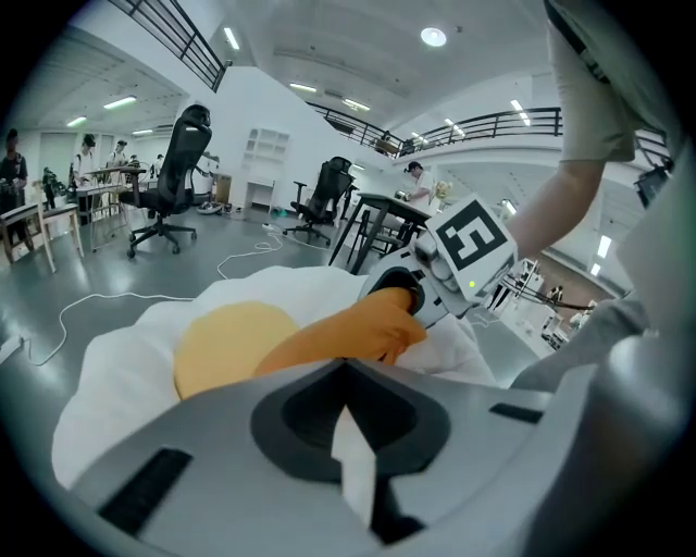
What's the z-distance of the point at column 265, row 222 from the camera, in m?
2.504 metres
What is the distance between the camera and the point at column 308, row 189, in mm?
3536 millimetres
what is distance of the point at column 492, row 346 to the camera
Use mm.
1144 millimetres
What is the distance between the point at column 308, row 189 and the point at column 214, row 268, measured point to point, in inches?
127.0 inches
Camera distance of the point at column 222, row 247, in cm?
131.4 centimetres
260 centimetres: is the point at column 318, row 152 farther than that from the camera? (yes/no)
Yes
